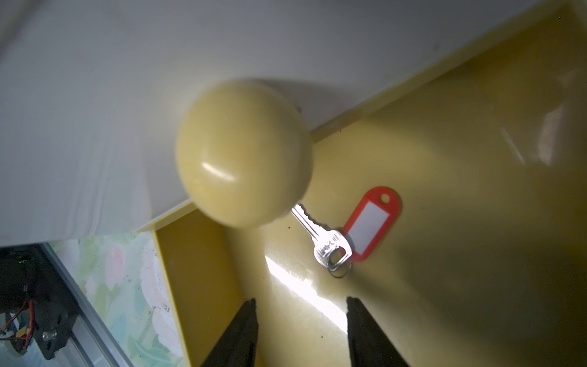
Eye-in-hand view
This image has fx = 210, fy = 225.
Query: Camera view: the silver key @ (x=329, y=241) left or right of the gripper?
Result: right
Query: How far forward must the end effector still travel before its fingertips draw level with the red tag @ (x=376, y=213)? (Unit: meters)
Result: Approximately 0.048 m.
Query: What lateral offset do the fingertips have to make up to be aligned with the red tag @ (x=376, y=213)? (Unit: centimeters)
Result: 5.0 cm right, more or less.
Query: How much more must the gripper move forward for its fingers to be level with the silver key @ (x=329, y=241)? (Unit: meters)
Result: That'd be 0.048 m.
